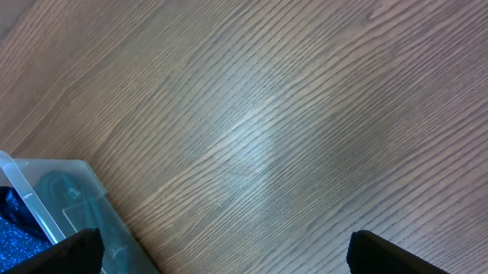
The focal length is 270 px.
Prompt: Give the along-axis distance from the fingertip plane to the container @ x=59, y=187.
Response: 21.8 centimetres

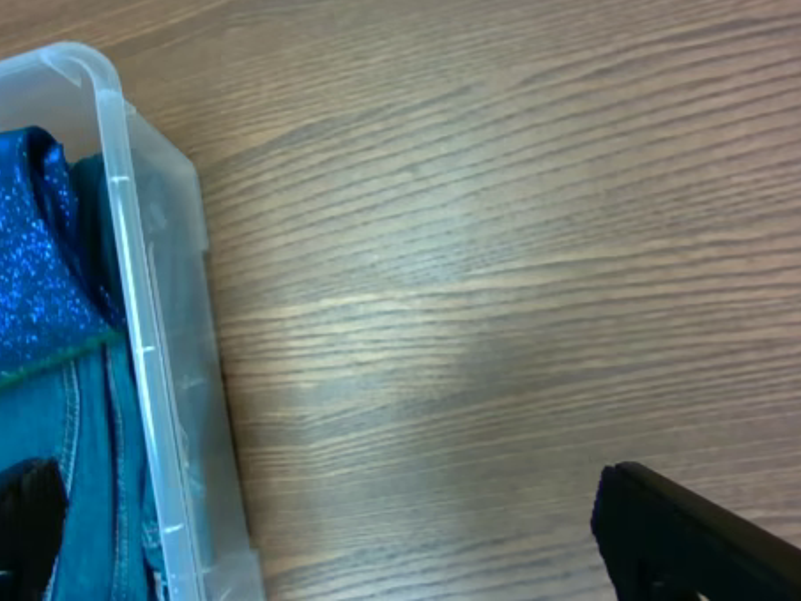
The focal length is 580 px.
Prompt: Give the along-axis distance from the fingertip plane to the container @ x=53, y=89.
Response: 24.6 centimetres

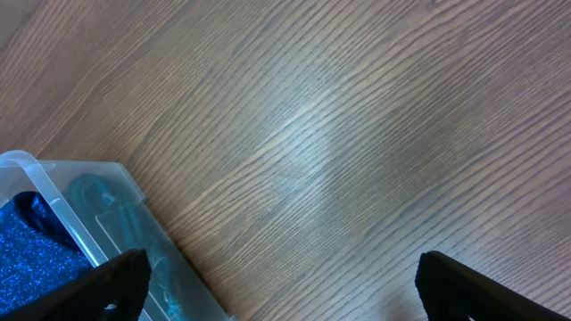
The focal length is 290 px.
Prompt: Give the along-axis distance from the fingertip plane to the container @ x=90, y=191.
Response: 21.6 centimetres

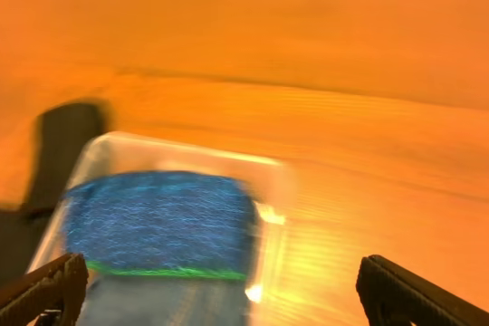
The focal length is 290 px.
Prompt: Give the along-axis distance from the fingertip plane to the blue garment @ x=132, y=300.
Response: 20.0 centimetres

